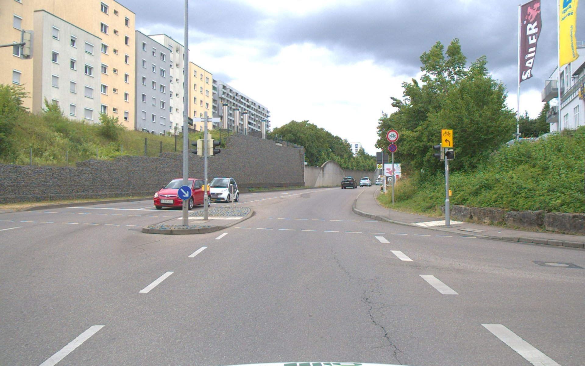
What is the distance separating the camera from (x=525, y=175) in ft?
59.7

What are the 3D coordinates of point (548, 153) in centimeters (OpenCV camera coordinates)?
(932, -93, 1825)

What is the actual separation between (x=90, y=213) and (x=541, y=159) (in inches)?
690

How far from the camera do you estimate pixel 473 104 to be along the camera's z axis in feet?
72.5

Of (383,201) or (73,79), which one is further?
(73,79)

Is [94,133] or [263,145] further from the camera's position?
[263,145]

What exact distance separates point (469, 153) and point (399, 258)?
45.8 feet

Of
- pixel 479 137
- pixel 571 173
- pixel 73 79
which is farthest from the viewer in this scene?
pixel 73 79

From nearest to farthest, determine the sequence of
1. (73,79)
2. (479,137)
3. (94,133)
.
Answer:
(479,137)
(94,133)
(73,79)

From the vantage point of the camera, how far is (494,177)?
764 inches

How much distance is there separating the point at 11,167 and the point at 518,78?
2638 centimetres

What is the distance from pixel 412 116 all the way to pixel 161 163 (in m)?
19.5

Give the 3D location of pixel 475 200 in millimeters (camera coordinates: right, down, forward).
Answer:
(6779, 754, 18723)

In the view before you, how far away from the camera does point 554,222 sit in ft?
52.4

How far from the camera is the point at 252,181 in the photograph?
57073mm

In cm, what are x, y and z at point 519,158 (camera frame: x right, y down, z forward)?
(890, -84, 1971)

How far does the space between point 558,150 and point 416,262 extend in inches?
496

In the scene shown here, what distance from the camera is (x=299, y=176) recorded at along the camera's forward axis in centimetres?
7427

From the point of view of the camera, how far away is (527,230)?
15593 mm

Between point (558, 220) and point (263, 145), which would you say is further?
point (263, 145)

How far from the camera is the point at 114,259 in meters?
9.13

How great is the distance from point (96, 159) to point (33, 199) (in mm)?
8353

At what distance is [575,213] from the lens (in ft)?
50.7
